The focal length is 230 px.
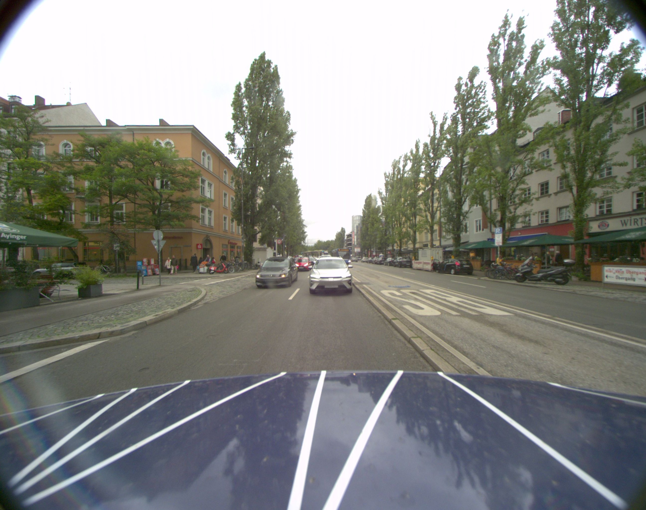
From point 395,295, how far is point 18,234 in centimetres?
1253

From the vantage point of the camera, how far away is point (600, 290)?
1023cm

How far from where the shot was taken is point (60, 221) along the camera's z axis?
89.2ft

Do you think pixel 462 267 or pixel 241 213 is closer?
pixel 462 267

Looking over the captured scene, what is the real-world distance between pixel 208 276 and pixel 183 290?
845cm

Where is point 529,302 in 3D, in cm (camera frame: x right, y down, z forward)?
(736, 161, 812)

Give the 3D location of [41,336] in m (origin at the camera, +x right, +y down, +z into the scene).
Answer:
(-6.20, 1.73, 4.98)

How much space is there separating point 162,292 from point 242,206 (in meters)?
17.9

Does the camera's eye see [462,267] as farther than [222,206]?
No

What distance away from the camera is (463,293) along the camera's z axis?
385 inches

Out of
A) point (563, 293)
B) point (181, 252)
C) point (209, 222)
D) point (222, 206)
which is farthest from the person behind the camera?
point (222, 206)

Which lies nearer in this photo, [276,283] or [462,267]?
[276,283]

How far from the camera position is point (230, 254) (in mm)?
37384

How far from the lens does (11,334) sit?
16.6ft

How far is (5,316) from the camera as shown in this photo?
6.43 meters

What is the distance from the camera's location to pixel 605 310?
6977mm

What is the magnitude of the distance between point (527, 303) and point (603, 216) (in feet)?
62.4

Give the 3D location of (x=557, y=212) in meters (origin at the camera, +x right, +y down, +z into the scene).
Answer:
(22.65, -4.38, 21.99)

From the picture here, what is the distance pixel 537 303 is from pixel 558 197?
22.0 meters

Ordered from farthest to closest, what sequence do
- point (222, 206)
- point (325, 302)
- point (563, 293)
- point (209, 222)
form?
point (222, 206) → point (209, 222) → point (563, 293) → point (325, 302)

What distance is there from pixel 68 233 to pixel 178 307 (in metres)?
26.9

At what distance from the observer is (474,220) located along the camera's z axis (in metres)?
34.4

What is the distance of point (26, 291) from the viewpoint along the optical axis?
22.6 ft
